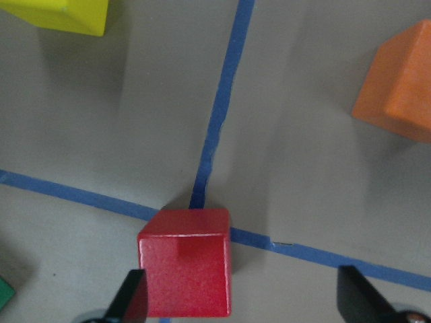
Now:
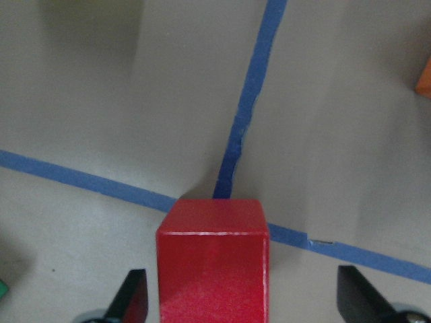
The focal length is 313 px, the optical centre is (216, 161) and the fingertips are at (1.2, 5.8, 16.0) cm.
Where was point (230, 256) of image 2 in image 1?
[198, 254]
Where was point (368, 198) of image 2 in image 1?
[318, 205]
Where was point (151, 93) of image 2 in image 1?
[135, 122]
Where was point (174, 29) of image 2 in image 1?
[153, 70]
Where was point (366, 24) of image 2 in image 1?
[308, 62]
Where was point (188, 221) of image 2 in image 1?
[165, 226]
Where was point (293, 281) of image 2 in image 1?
[259, 278]
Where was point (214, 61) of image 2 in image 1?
[186, 95]
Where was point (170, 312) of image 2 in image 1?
[150, 302]
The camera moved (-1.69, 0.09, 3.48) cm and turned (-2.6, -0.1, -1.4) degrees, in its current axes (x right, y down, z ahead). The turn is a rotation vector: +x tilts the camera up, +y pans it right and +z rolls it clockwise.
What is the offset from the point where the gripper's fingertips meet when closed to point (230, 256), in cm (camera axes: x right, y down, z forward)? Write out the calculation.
Match in image 1: (198, 254)
Lens distortion: small
Corrected for the turn = (198, 254) rotated by (2.6, 0.1, 1.4) degrees = (197, 238)
Disparity in x = 197 - 230 = -33 px
Pixels from centre = 197 - 216 = -19 px
Depth = (focal length × move right - pixels from centre × move ahead) / disparity = (313 × (-1.69) - (-19) × 3.48) / (-33) = (-528.97 - (-66.12)) / (-33) = -462.85 / (-33) = 14.0 cm
Right of the camera = (x - centre x) × depth / focal length = (230 - 216) × 14.0 / 313 = 0.6 cm
Down from the camera = (y - centre y) × depth / focal length = (256 - 161) × 14.0 / 313 = 4.2 cm
Offset = (right, down, depth) - fingertips = (0.6, 4.2, 14.0) - (1.2, 5.8, 16.0) = (-0.6, -1.6, -2.0) cm
Between the fingers? maybe
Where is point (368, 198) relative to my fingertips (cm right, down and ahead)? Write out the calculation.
Match in image 1: (318, 205)
Lens distortion: small
Corrected for the turn = (318, 205) rotated by (2.6, 0.1, 1.4) degrees = (317, 193)
Disparity in x = 317 - 368 = -51 px
Pixels from centre = 317 - 216 = 101 px
Depth = (focal length × move right - pixels from centre × move ahead) / disparity = (313 × (-1.69) - 101 × 3.48) / (-51) = (-528.97 - 351.48) / (-51) = -880.45 / (-51) = 17.3 cm
Right of the camera = (x - centre x) × depth / focal length = (368 - 216) × 17.3 / 313 = 8.4 cm
Down from the camera = (y - centre y) × depth / focal length = (198 - 161) × 17.3 / 313 = 2.0 cm
Offset = (right, down, depth) - fingertips = (8.4, 2.0, 17.3) - (1.2, 5.8, 16.0) = (7.2, -3.8, 1.3) cm
Between the fingers? no
